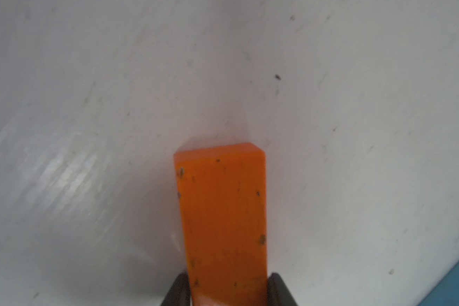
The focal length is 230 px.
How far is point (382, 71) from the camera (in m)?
0.093
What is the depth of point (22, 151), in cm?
7.0
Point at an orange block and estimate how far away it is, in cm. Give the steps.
Location: (221, 175)
Endpoints: (185, 244), (265, 242)
Apparent size = √((265 − 185)² + (244 − 242)²) = 80 px
Real size ≈ 2.6 cm
Distance = focal length × real size ÷ apparent size = 230 × 2.6 ÷ 80 = 7.5 cm
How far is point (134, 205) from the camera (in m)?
0.084
